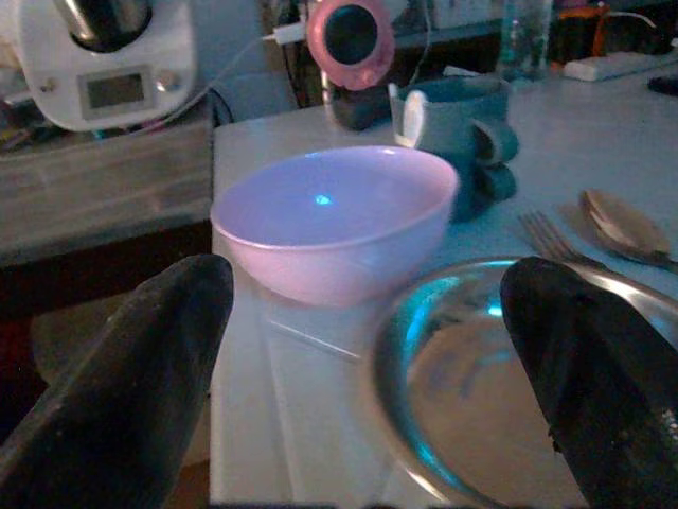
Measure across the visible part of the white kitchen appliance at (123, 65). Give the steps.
True span ≈ 27.0 cm
Endpoints: (22, 65), (196, 65)
Apparent span = 196 − 22 = 174 px
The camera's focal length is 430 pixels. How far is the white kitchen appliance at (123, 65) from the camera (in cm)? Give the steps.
Depth = focal length × true span / apparent span = 430 × 27.0 / 174 = 66.7 cm
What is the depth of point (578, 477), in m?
0.07
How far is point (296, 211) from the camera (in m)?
0.31
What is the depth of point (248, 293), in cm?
28.2
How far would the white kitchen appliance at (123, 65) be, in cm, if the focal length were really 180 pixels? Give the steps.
Depth = focal length × true span / apparent span = 180 × 27.0 / 174 = 27.9 cm
